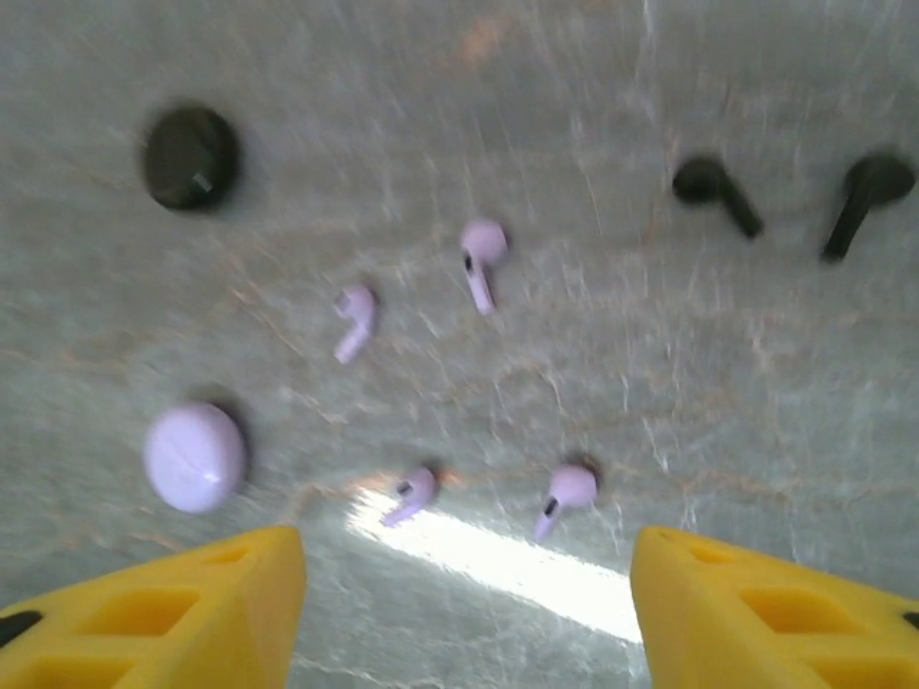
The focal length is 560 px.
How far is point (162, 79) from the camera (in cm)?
27.3
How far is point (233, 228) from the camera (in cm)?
25.8
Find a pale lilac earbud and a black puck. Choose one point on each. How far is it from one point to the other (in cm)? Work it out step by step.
Pale lilac earbud: pixel (355, 305), depth ≈ 22.0 cm
Black puck: pixel (193, 144), depth ≈ 24.1 cm
Offset across the image ≈ 10.3 cm
Depth offset = 24.1 - 22.0 = 2.1 cm
Straight-line distance = √(offset across the image² + depth offset²) = √(10.3² + 2.1²) = 10.5 cm
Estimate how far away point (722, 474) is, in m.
0.184
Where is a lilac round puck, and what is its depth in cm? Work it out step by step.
Pixel: (196, 448)
Edge pixels: (195, 404), (195, 511)
Size in pixels = 511 - 404 = 107 px
Actual size ≈ 4.8 cm
Distance = focal length × actual size / size in pixels = 560 × 4.8 / 107 = 25.1 cm
